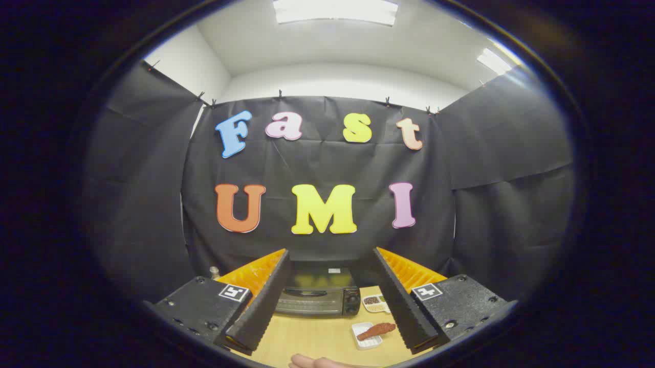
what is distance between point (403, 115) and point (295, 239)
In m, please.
1.344 m.
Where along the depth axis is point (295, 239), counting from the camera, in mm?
912 mm.
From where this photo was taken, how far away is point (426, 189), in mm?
1035 mm.
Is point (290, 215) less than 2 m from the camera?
Yep.
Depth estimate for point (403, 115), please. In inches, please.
45.8 in.
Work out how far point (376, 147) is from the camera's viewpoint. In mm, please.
1085 mm.
